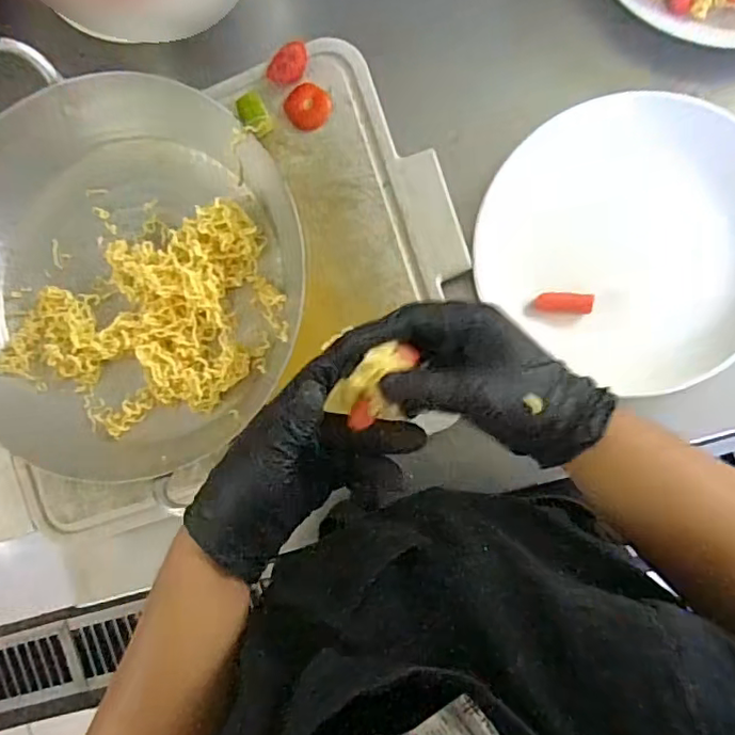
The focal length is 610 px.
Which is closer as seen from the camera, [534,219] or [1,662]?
[534,219]

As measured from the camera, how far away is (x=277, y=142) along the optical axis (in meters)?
0.544

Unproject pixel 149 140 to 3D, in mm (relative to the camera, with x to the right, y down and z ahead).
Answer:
(-193, -197, 545)

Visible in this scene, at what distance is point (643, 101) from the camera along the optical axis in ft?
1.639

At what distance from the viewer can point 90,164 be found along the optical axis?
0.545 metres

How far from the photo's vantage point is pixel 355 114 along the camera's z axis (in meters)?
0.539

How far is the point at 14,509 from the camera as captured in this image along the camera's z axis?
60.1cm

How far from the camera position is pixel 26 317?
21.39 inches

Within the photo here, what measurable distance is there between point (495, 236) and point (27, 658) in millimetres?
1712

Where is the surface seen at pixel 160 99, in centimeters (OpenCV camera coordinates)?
(-17.3, -21.8, 51.8)

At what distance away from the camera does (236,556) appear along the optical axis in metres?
0.353

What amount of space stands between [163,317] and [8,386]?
0.519ft

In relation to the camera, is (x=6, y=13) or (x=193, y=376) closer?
(x=193, y=376)

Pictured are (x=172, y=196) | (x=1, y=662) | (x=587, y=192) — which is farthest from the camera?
(x=1, y=662)

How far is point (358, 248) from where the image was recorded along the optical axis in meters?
0.540

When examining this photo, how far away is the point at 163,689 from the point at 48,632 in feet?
4.926

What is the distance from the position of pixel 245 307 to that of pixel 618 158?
317 mm

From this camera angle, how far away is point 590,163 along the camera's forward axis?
0.509 m

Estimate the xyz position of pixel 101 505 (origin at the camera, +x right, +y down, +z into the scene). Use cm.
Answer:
(-25.3, 13.1, 55.2)

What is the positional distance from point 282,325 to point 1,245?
27.0 centimetres

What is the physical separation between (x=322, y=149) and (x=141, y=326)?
21.8 cm

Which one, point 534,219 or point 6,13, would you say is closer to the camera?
point 534,219

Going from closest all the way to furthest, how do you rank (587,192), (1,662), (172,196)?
1. (587,192)
2. (172,196)
3. (1,662)
